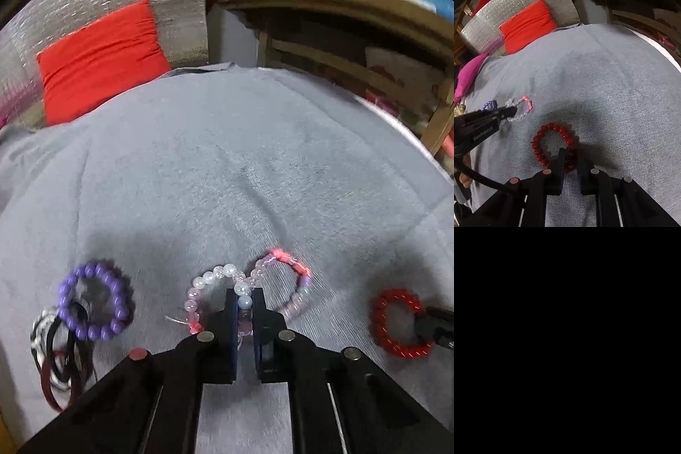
**Is the grey cloth @ (242,157) further back in the scene than the point at (154,81)? True or false?**
False

**From the viewpoint of this shot, is the point at (151,401) under 2 cm away? True or false?**
False

**Looking at this photo, what's the depth of the point at (403,324), in centimeters? A rough figure will do. Tell me briefly.**
11 cm or so.

**Estimate the camera's range to the point at (114,347). (Unit: centimeters) A rough figure will do. Tell me briefly.**
Around 12 cm.

**The point at (262,78) is how far from the camera, in centimeters? A rough figure will do. Answer in a sentence.**
I'd say 34 cm.

**how much further is the point at (209,75) than the point at (222,380) from the cam
(Unit: centimeters) A rough figure will do. Answer in a sentence.**
The gap is 32 cm.

